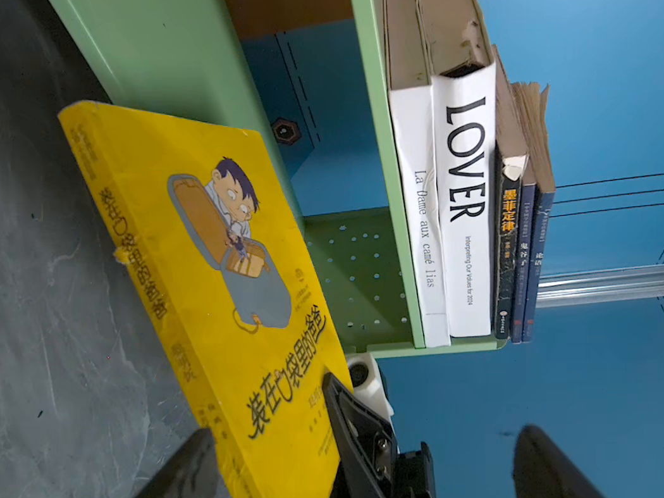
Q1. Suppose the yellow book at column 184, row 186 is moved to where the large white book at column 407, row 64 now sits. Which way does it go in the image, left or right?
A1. Right

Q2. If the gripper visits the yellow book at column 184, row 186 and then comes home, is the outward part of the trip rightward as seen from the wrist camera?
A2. No

